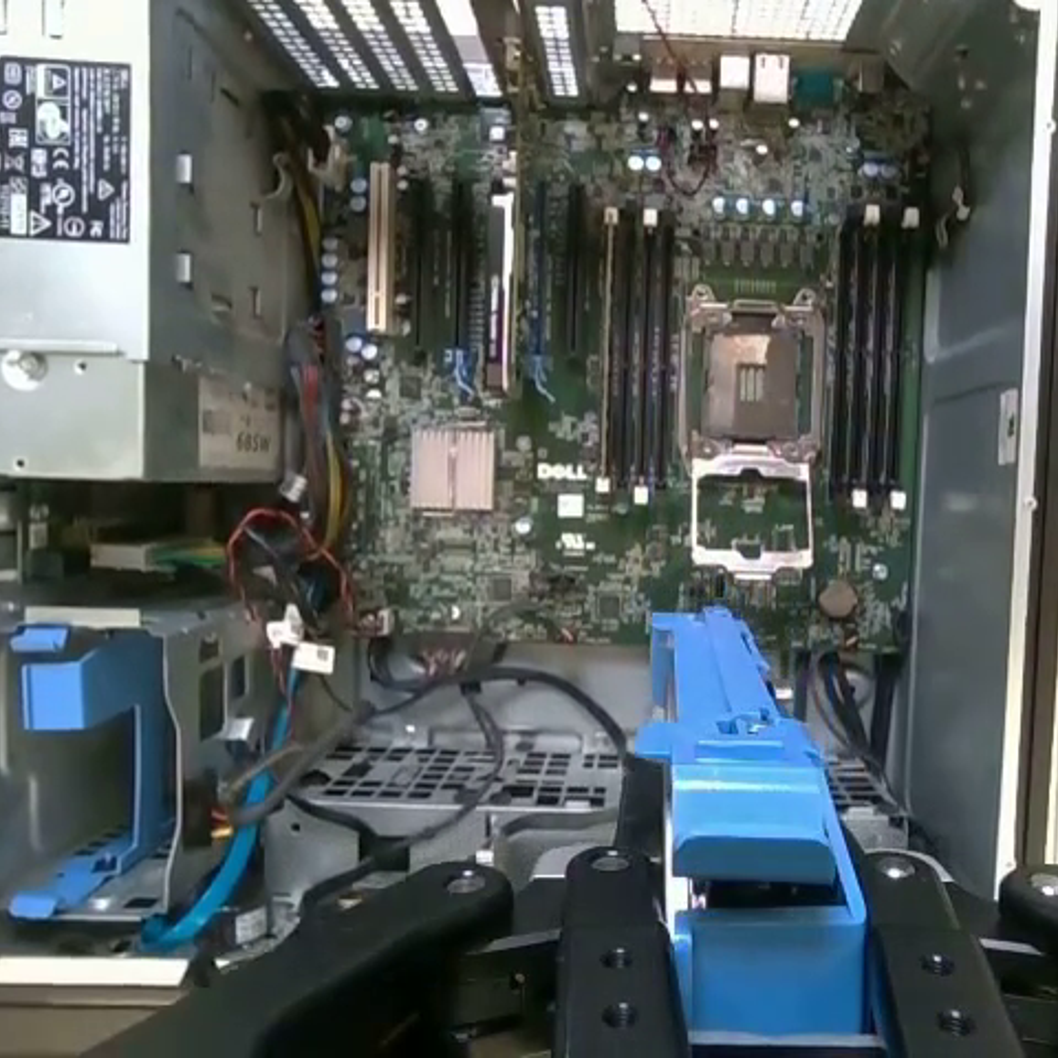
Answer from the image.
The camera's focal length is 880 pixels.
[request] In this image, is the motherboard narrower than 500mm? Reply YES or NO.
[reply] YES
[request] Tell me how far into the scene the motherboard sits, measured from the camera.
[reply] ~465mm
